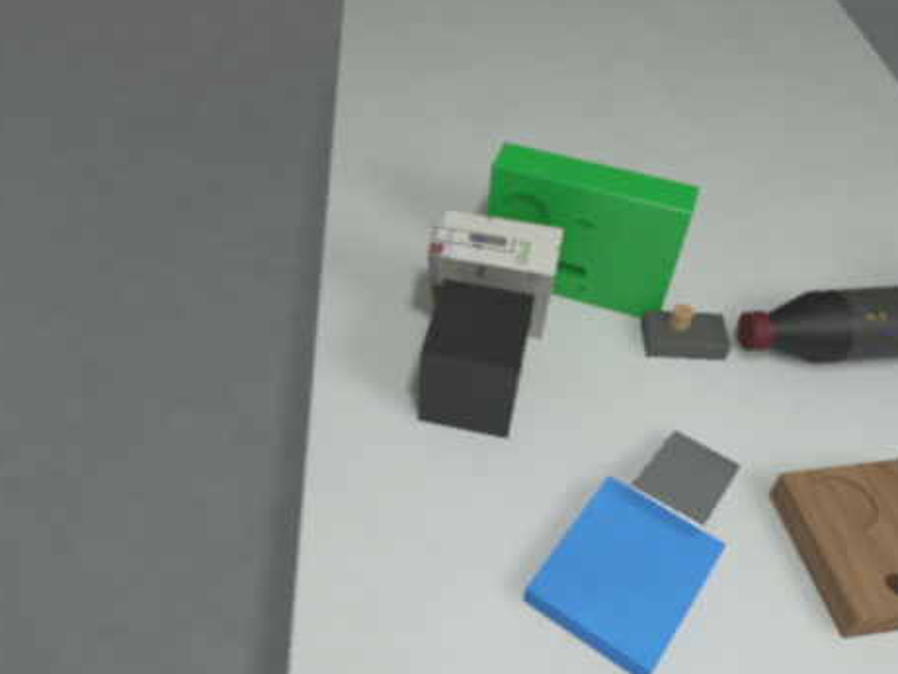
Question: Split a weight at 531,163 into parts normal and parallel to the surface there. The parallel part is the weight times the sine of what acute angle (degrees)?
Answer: 1°.

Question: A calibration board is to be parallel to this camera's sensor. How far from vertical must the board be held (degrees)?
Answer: 47°.

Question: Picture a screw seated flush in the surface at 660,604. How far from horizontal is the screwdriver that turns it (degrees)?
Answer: 90°.

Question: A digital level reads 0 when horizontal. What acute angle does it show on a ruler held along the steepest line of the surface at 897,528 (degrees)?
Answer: 0°.

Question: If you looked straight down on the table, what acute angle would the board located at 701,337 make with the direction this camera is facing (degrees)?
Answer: 88°.

